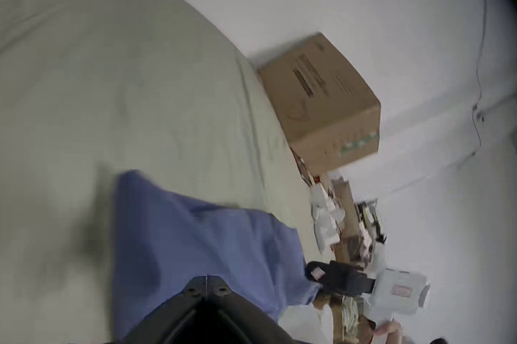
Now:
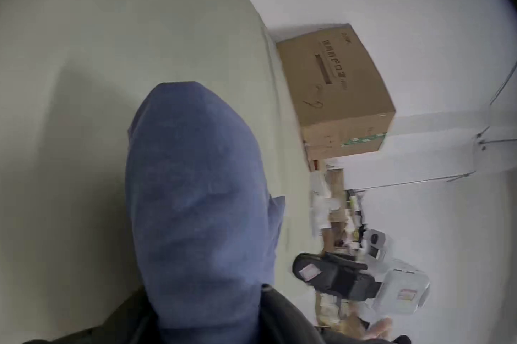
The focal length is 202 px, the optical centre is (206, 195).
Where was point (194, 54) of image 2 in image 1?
[143, 79]
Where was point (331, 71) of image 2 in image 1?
[311, 83]
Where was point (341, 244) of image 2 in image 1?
[359, 258]
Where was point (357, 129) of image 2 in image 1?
[348, 133]
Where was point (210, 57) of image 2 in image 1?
[162, 81]
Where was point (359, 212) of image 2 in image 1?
[375, 224]
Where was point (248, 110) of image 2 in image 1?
[209, 123]
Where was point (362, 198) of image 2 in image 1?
[375, 208]
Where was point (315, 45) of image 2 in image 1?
[292, 61]
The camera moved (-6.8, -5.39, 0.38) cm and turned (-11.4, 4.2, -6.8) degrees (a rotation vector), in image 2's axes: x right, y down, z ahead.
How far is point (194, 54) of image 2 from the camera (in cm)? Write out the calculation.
In image 1: (143, 79)
Lens distortion: too large to triangulate
Depth by eye ~ 19.8 cm
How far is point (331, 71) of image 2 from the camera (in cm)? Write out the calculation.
In image 1: (311, 83)
Lens distortion: too large to triangulate
Depth by eye ~ 75.1 cm
